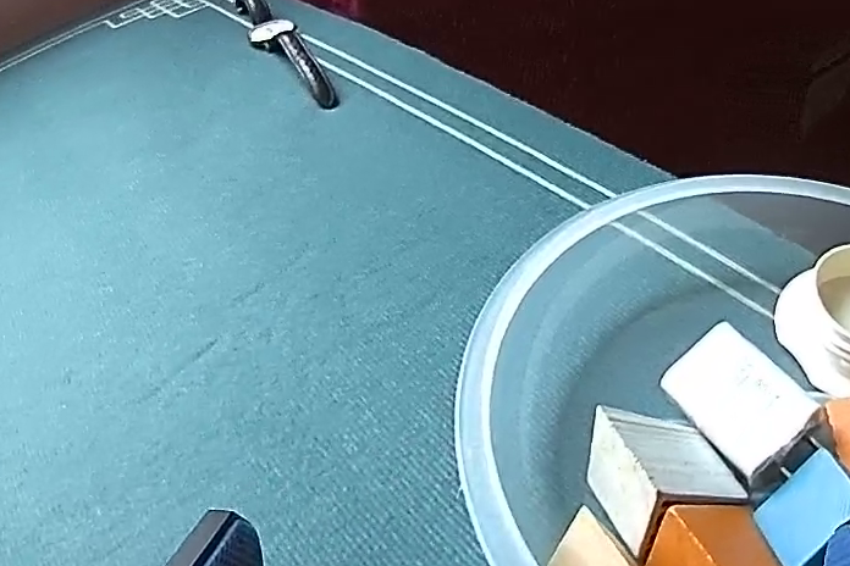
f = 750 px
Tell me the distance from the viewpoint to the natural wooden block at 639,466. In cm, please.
18.1 cm
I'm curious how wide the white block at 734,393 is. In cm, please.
3.0 cm
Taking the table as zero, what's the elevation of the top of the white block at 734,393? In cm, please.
3.1 cm
